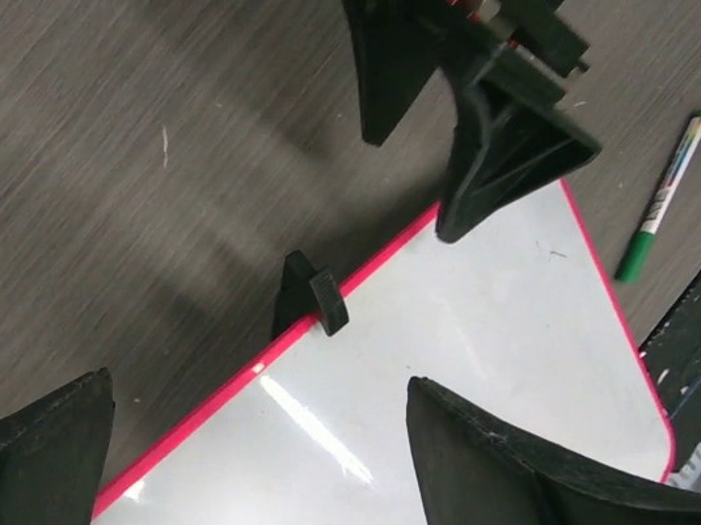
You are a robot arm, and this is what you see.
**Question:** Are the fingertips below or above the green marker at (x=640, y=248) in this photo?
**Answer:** Below.

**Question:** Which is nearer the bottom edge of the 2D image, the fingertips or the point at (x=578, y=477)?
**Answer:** The point at (x=578, y=477).

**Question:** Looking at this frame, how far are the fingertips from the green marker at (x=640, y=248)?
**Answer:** 0.402 m.

